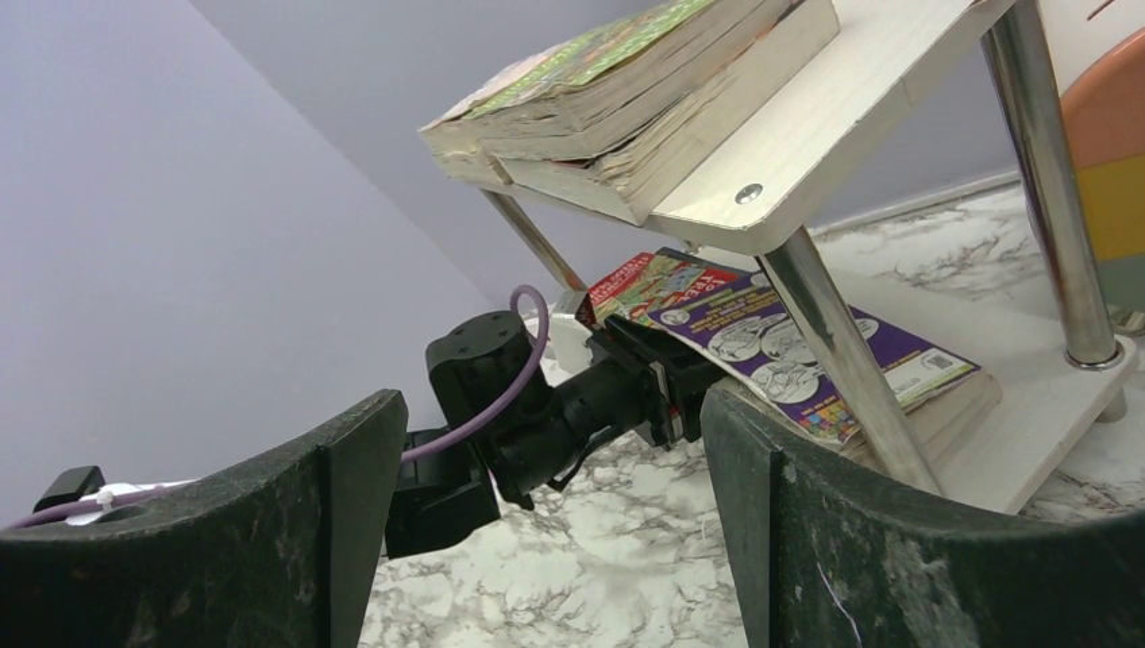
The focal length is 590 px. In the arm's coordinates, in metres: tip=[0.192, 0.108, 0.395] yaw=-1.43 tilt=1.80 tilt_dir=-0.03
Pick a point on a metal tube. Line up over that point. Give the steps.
Metal tube: at (793, 266)
Where the gripper would land: below the picture
Offset right in the picture ≈ 0.071 m
Offset up in the picture ≈ 0.106 m
Picture right, in the arm's axes = (cos(yaw), sin(yaw)) = (cos(-1.43), sin(-1.43)) = (0.140, -0.990)
Picture up, in the arm's axes = (-sin(yaw), cos(yaw)) = (0.990, 0.140)
Move = offset right × picture right + offset up × picture up = 0.071 × (0.140, -0.990) + 0.106 × (0.990, 0.140) = (0.115, -0.055) m
Target = tip + move = (0.192, 0.108) + (0.115, -0.055) = (0.307, 0.053) m
Distance to move = √(0.115² + (-0.055)²) = 0.127 m
Lined up to begin with (within 0.02 m)? 0.127 ≥ 0.02, so no
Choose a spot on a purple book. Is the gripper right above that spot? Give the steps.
Purple book: at (733, 323)
Where the gripper would land: below the picture
Offset right in the picture ≈ 0.018 m
Offset up in the picture ≈ 0.280 m
Picture right, in the arm's axes = (cos(yaw), sin(yaw)) = (cos(-1.43), sin(-1.43)) = (0.140, -0.990)
Picture up, in the arm's axes = (-sin(yaw), cos(yaw)) = (0.990, 0.140)
Move = offset right × picture right + offset up × picture up = 0.018 × (0.140, -0.990) + 0.280 × (0.990, 0.140) = (0.280, 0.021) m
Target = tip + move = (0.192, 0.108) + (0.280, 0.021) = (0.472, 0.129) m
Distance to move = √(0.280² + 0.021²) = 0.281 m
Lined up (within 0.02 m)? 0.281 ≥ 0.02, so no
